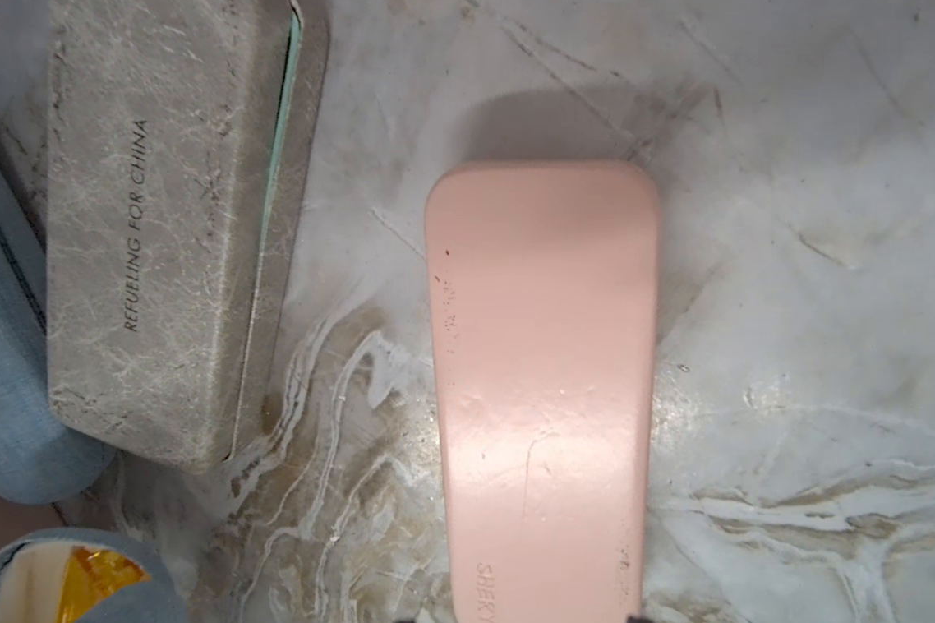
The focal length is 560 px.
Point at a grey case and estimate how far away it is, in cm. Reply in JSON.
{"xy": [186, 62], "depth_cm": 15.7}
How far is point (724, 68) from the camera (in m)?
0.161
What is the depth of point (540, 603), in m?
0.195
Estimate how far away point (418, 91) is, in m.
0.180
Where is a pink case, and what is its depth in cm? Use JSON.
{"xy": [543, 237], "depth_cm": 15.7}
